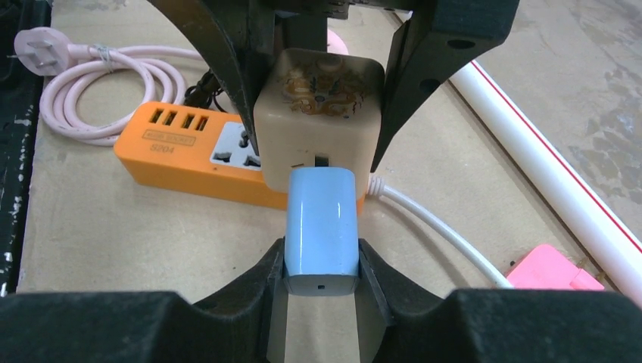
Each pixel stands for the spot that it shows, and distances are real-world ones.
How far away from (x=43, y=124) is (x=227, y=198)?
161 millimetres

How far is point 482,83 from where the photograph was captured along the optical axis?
0.260m

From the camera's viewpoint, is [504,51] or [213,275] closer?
[213,275]

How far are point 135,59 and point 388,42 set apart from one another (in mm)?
231

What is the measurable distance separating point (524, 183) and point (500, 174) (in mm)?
17

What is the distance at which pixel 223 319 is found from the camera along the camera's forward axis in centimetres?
4.4

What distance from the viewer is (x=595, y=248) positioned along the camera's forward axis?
0.201m

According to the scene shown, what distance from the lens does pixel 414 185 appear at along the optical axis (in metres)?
0.234

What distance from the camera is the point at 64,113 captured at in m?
0.247

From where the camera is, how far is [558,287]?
0.602ft

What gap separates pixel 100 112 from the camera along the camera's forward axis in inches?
10.02

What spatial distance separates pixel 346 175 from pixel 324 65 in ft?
0.206

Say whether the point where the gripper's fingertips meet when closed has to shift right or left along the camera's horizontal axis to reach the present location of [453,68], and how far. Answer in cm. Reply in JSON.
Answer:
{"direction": "right", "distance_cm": 4.5}

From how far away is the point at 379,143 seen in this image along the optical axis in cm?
16.5

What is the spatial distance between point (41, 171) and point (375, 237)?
0.231 m

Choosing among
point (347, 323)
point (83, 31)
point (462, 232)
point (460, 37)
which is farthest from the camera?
point (83, 31)

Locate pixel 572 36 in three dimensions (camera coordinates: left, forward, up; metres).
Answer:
(-0.264, 0.349, 0.161)

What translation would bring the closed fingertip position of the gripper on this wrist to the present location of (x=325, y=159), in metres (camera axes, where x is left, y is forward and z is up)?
(-0.001, 0.007, 0.039)

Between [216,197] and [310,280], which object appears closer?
[310,280]

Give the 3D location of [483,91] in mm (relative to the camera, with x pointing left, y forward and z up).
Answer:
(-124, 259, 75)

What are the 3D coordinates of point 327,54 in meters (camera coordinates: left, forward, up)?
(0.000, 0.162, 0.065)

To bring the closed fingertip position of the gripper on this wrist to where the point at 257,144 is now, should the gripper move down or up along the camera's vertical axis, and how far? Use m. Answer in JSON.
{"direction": "up", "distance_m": 0.046}

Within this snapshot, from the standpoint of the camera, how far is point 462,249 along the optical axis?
0.657ft

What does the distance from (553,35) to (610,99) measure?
99mm

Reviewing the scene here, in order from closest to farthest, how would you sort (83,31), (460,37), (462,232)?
(460,37) → (462,232) → (83,31)

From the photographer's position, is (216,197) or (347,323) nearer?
(347,323)

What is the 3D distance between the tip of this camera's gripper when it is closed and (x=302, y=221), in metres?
0.035
